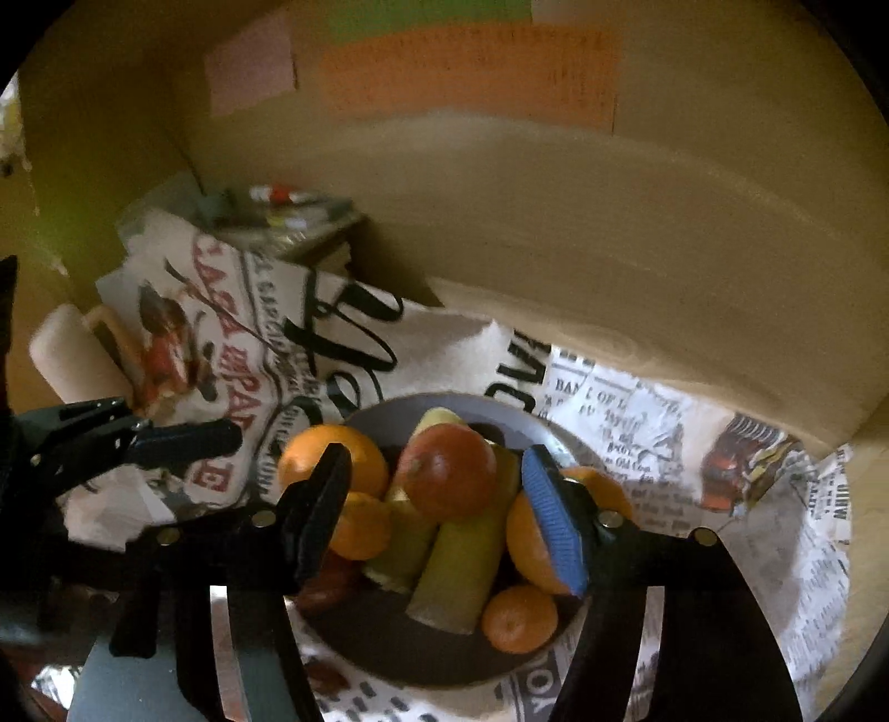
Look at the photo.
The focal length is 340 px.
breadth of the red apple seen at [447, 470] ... 47 mm
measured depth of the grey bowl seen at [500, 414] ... 235 mm
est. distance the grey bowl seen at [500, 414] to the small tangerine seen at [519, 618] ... 139 mm
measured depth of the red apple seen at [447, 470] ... 150 mm
